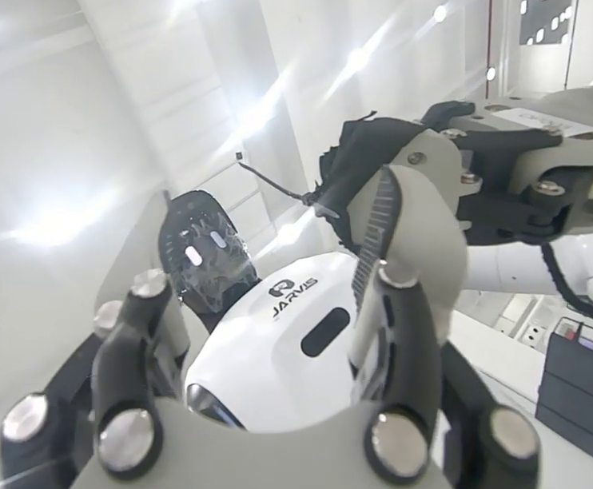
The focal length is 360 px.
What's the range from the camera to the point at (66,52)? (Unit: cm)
about 308.0 cm
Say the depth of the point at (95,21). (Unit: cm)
about 319.4 cm
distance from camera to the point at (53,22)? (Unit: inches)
about 116.3 in
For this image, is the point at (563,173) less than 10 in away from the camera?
yes
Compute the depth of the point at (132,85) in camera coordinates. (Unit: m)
about 3.640 m
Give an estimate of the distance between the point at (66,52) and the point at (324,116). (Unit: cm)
about 344.9 cm
